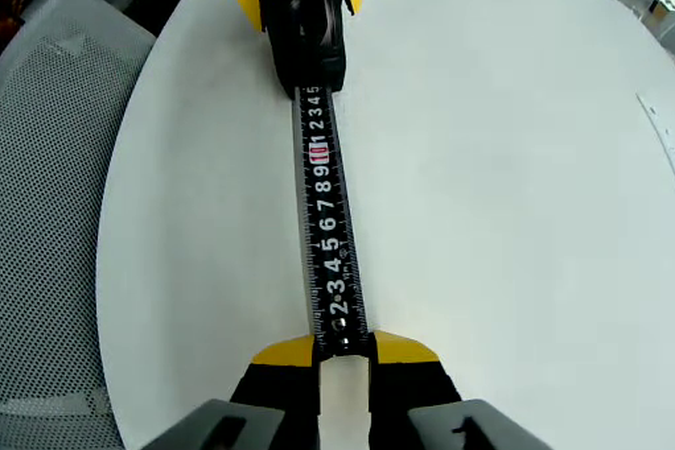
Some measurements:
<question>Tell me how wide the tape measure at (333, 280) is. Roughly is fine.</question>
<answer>1 in</answer>
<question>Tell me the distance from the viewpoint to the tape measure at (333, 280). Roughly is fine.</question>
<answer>5 in</answer>
